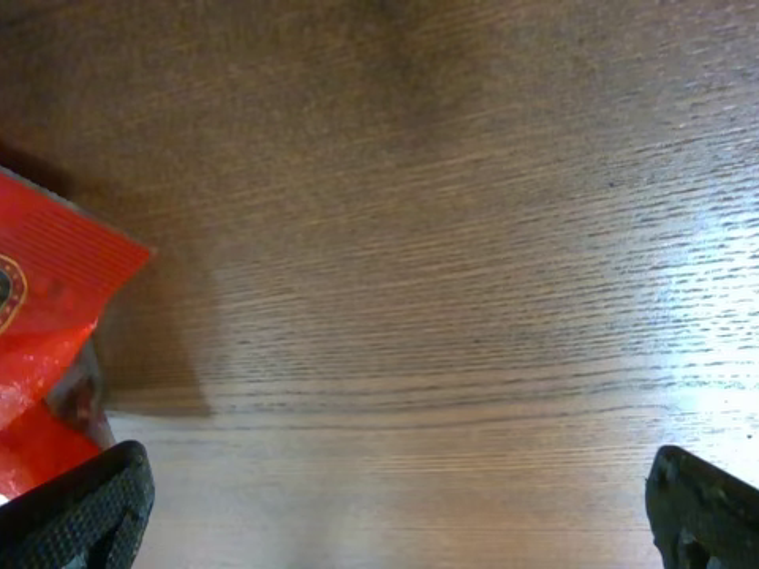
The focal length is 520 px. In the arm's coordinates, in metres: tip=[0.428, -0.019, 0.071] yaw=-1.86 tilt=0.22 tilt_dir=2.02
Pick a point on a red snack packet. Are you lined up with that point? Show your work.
Red snack packet: pixel (13, 267)
Where the gripper would land: (438, 260)
Offset right in the image ≈ -0.120 m
Offset up in the image ≈ 0.005 m
Image right, in the arm's axes = (cos(yaw), sin(yaw)) = (cos(-1.86), sin(-1.86)) = (-0.285, -0.958)
Image up, in the arm's axes = (-sin(yaw), cos(yaw)) = (0.958, -0.285)
Move = offset right × image right + offset up × image up = -0.120 × (-0.285, -0.958) + 0.005 × (0.958, -0.285) = (0.039, 0.114) m
New position = tip + move = (0.428, -0.019) + (0.039, 0.114) = (0.467, 0.095) m
Length of the move = √(0.039² + 0.114²) = 0.120 m
Lined up (within 0.02 m)? 0.120 ≥ 0.02, so no
